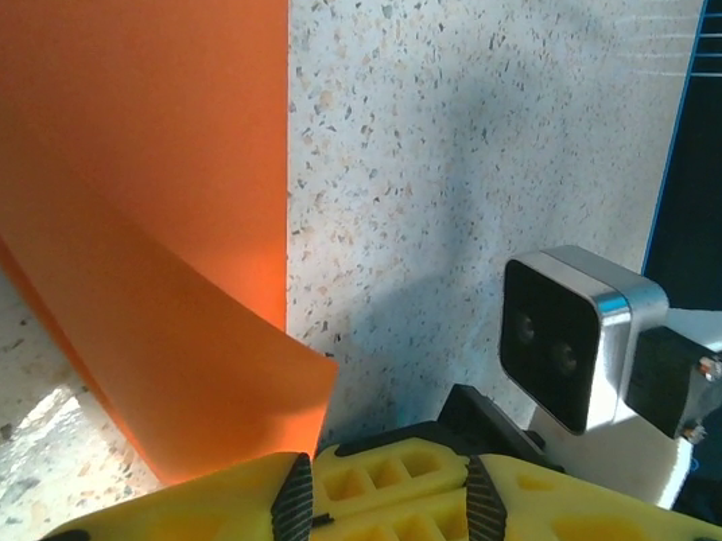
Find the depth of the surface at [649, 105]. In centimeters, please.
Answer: 40 cm.
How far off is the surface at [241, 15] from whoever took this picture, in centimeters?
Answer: 11 cm.
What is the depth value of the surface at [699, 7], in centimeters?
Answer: 45 cm.
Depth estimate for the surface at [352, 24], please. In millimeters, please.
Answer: 133 mm.
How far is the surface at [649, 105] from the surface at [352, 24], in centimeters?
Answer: 35 cm.
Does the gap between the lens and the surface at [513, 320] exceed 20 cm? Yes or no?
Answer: No.
